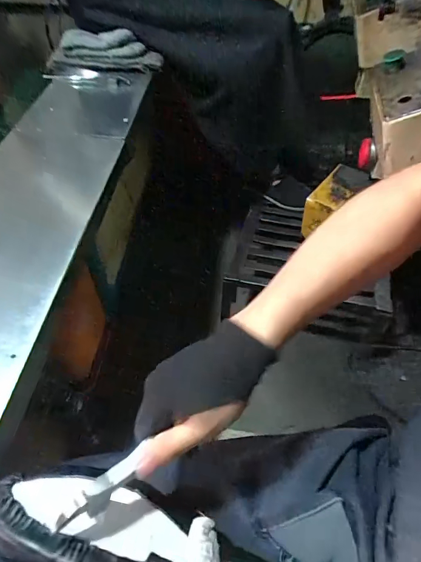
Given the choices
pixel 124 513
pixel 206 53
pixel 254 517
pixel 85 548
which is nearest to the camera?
pixel 85 548

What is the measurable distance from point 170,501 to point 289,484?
0.116 metres

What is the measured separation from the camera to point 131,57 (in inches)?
35.06

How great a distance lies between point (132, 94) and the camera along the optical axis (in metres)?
0.899

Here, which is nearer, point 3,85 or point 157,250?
point 3,85

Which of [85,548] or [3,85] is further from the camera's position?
[3,85]

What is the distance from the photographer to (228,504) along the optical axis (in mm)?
368

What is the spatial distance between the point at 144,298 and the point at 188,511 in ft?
2.958

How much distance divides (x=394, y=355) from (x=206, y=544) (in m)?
1.036

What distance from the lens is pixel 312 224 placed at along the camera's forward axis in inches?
44.42

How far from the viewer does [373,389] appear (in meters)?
1.196

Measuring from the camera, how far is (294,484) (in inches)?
14.98

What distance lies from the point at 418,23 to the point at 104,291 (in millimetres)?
1103

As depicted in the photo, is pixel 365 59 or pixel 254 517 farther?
pixel 365 59

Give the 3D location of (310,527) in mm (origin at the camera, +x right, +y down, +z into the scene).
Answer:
(91, 223, 350)

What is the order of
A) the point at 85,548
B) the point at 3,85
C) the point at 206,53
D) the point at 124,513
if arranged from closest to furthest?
the point at 85,548 → the point at 124,513 → the point at 3,85 → the point at 206,53

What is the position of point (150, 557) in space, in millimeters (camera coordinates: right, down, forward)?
(-46, 214, 300)

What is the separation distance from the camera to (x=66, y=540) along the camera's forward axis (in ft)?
0.949

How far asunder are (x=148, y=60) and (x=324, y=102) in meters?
0.881

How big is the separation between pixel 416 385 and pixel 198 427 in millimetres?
1090

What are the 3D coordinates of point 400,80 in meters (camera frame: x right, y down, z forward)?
(0.344, -0.364, 0.703)

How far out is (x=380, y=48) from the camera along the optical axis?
3.373 ft

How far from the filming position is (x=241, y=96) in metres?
1.386
